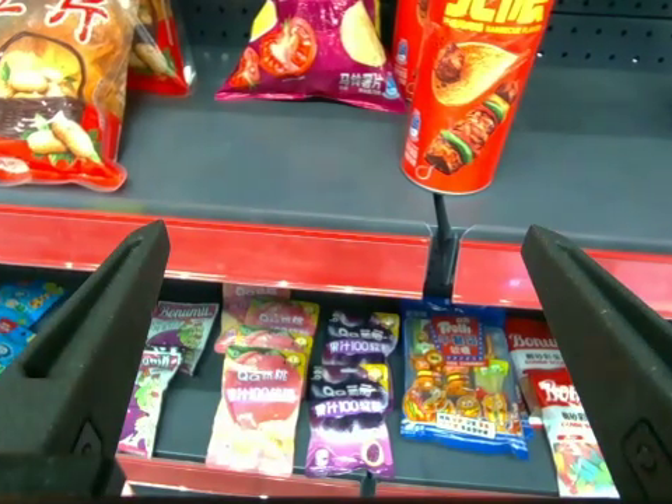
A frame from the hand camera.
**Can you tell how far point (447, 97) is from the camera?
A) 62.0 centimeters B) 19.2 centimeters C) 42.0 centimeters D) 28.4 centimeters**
D

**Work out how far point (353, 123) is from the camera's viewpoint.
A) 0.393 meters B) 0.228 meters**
A

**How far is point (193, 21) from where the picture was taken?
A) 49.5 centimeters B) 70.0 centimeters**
A

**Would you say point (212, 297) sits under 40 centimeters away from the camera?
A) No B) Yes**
A

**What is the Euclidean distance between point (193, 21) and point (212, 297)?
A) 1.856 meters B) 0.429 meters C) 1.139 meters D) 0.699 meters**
B

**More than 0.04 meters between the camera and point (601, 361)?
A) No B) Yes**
B

